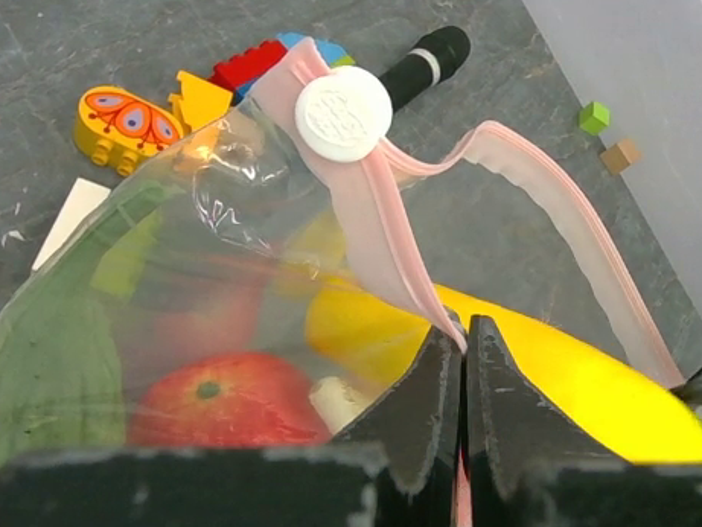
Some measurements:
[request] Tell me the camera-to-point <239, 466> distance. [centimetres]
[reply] 3.6
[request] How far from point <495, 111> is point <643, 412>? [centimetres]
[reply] 54.1
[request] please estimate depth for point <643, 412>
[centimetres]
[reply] 16.6
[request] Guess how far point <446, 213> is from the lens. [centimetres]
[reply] 58.3
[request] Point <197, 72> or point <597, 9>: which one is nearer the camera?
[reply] point <197, 72>
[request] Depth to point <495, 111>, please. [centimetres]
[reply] 66.4
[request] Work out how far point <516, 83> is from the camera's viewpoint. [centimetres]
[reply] 69.9
